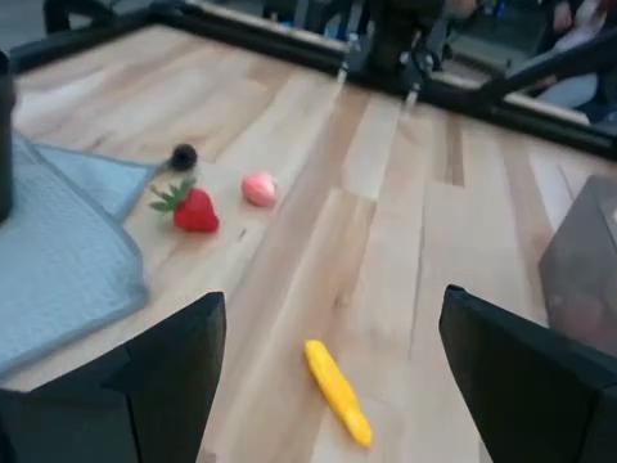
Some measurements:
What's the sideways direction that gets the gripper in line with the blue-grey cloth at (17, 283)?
Left
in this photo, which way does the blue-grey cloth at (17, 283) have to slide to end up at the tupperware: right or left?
Right
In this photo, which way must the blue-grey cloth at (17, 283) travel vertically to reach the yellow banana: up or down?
Down
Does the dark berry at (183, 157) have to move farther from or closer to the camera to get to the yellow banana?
Closer
